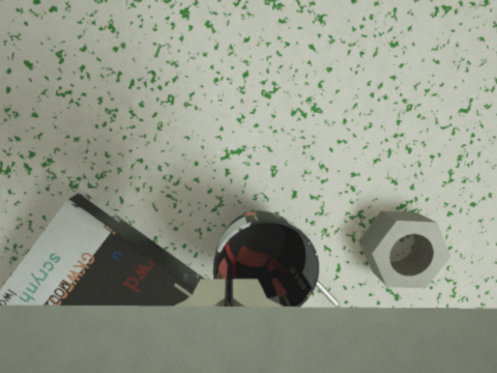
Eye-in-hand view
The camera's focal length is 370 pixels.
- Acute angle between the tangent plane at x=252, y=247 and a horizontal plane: 0 deg
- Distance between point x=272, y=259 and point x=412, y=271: 79 mm
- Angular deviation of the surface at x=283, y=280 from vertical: 11 deg
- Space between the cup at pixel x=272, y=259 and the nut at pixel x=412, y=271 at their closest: 39 mm
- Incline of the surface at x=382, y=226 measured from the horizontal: 90 deg
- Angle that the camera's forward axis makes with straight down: 12 deg
